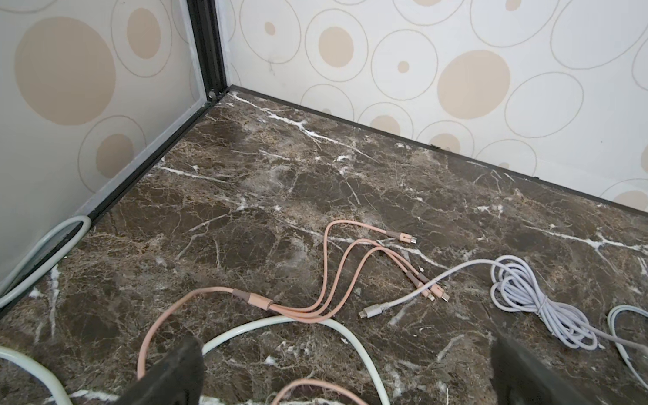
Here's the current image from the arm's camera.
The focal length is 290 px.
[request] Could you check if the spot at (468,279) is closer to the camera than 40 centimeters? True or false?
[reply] True.
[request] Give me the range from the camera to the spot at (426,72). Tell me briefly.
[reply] Roughly 44.4 centimeters.
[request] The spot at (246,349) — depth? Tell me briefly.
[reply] Estimated at 27.5 centimeters.
